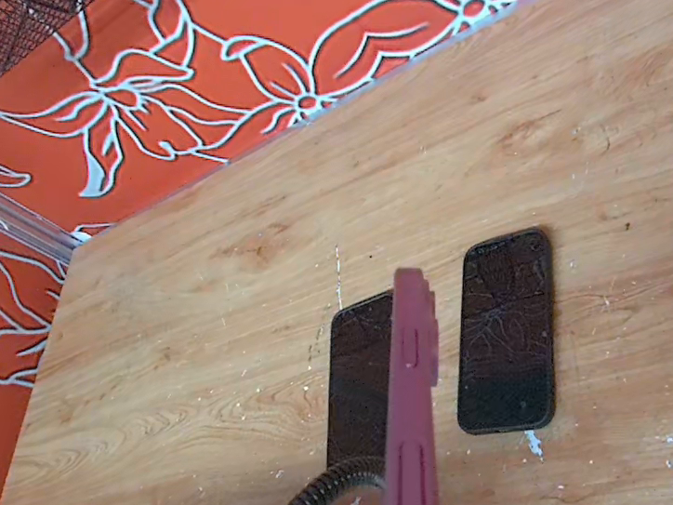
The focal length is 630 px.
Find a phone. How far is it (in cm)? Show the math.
Position in the image: (508, 292)
Endpoints: (506, 235), (506, 431)
Size in the image = 431 - 235 = 196 px
Actual size ≈ 14.8 cm
Depth = focal length * actual size / size in the image = 630 * 14.8 / 196 = 47.6 cm
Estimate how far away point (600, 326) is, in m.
0.44
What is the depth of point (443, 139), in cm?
61.1
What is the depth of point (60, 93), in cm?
77.2
